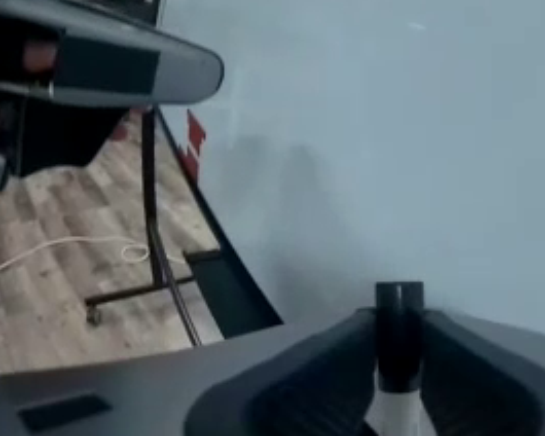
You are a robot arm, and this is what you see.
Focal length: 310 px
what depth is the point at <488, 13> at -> 0.078m
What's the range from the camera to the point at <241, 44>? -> 0.274m
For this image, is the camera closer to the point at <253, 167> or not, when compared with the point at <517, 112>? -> no
